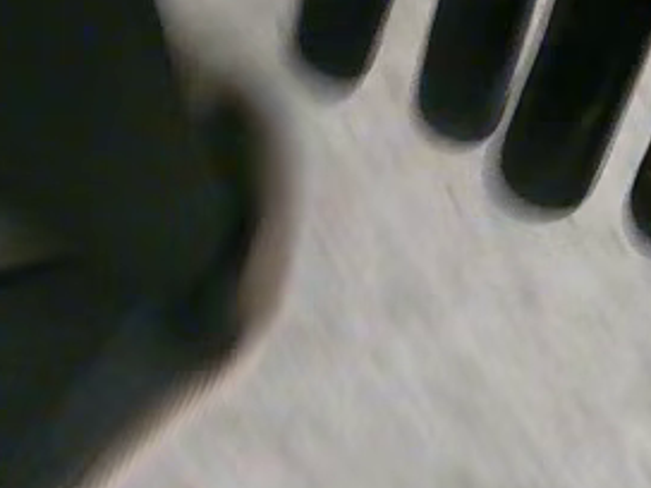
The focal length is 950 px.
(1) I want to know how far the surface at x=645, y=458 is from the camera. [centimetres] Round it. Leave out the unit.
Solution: 49
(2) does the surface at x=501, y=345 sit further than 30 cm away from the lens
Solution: yes
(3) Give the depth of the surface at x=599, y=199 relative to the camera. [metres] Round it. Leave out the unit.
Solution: 0.51
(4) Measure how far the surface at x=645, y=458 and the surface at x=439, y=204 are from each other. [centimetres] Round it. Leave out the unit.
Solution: 17
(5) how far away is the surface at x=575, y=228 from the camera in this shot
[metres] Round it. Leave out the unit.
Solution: 0.51
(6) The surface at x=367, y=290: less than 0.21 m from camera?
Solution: no
